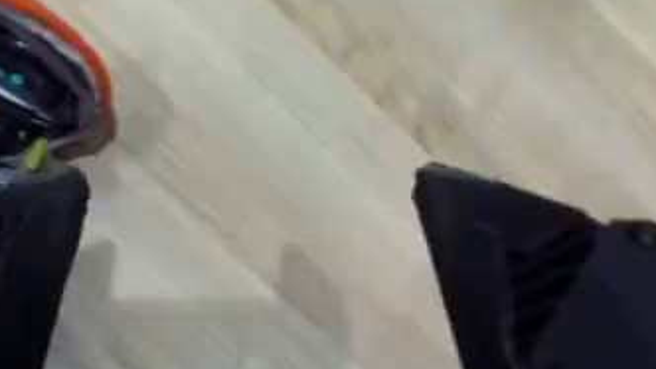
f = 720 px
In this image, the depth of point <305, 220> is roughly 45.3 centimetres.
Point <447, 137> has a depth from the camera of 49.7 centimetres.
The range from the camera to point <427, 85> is 49.6 centimetres.
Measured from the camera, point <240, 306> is 43.3 centimetres away.
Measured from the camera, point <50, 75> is 37.6 centimetres away.
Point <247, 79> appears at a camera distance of 44.8 centimetres.
